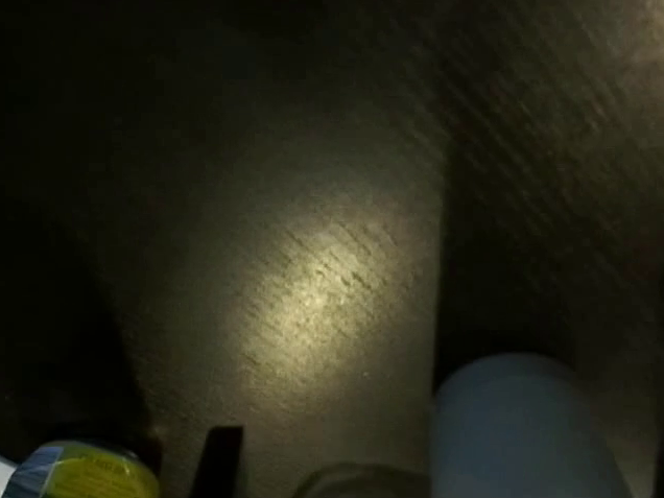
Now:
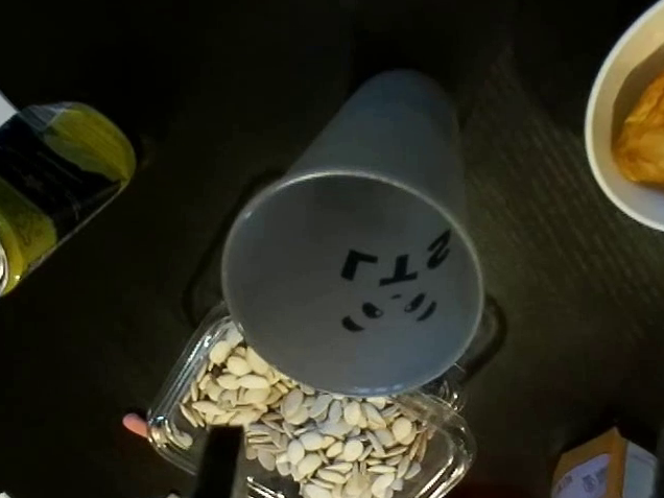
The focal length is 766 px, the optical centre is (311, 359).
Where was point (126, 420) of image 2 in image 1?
out of view
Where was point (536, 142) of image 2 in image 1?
out of view
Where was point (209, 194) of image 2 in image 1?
out of view
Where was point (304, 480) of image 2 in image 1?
out of view
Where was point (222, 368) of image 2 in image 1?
out of view
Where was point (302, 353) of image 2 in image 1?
out of view
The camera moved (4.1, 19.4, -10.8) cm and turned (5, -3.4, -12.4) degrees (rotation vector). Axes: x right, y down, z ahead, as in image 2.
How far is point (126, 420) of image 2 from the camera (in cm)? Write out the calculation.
In image 1: out of view, so can't triangulate
Estimated depth ≈ 60.2 cm
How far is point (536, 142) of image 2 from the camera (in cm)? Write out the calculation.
In image 1: out of view, so can't triangulate
Estimated depth ≈ 40.9 cm
